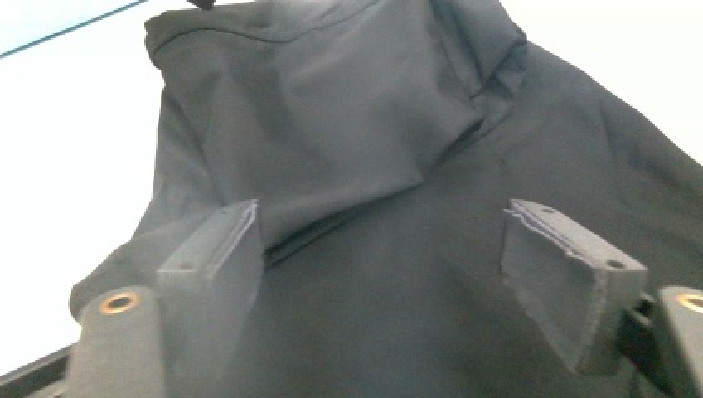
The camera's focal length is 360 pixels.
Checking the point at <405, 291> against the point at <659, 352>, the one with less depth is the point at <659, 352>.
Checking the point at <272, 194> against the point at <630, 73>, the one with less depth is the point at <272, 194>.
The distance from the camera to the point at <475, 52> is 17.4 centimeters.
Seen from the camera, the point at <256, 130> lies at a depth of 16.9 centimeters.
In this image, the depth of the point at <229, 155> is roughly 16.1 centimeters.
The estimated distance from the point at <475, 52> to the point at <272, 194> is 11.9 centimeters.
